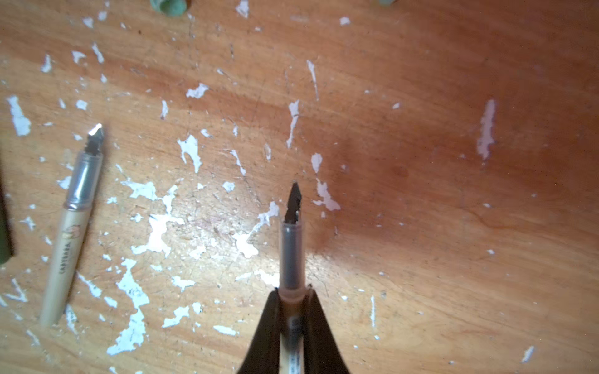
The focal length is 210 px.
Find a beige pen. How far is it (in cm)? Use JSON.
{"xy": [86, 172], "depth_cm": 11.3}
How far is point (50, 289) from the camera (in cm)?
12.5
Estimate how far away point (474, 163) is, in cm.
11.5
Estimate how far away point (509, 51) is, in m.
0.105
